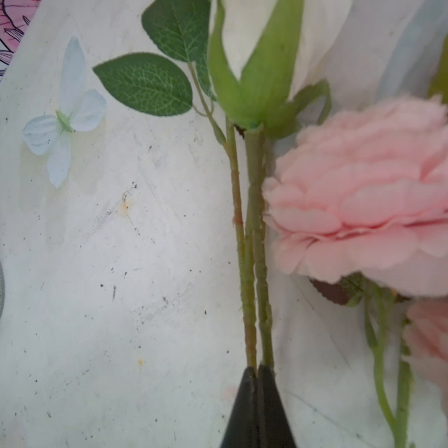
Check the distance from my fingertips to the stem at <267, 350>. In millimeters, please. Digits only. 29
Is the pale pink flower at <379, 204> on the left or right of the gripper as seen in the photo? right
